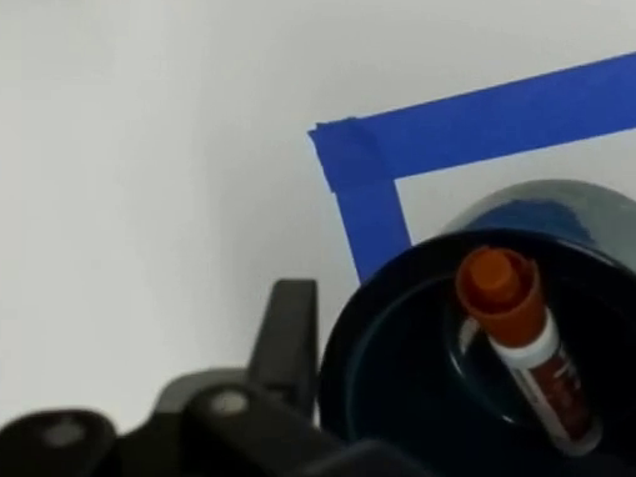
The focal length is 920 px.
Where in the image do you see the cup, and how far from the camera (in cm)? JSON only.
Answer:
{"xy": [412, 385], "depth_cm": 27.8}

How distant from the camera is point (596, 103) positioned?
285 mm

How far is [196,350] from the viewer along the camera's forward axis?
37.1 cm

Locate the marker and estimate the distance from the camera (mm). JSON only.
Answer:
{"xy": [537, 363], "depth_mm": 225}

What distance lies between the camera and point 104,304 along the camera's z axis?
0.385m

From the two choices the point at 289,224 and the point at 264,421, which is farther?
the point at 289,224

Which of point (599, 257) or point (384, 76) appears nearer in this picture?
point (599, 257)

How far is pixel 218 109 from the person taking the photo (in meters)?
0.342

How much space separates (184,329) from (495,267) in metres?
0.196

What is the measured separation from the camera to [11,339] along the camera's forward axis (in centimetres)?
41.0

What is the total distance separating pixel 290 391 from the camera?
126 mm

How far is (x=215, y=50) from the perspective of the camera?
0.336 meters

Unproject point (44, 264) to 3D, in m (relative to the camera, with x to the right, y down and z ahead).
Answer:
(-0.113, 0.010, 0.393)

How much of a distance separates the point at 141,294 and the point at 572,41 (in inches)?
7.73

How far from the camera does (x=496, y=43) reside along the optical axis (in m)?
0.294

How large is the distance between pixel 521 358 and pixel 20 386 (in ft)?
0.870

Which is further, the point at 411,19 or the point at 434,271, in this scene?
the point at 411,19

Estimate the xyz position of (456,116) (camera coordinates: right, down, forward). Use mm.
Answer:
(47, -41, 305)

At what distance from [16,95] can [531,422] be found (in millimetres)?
238
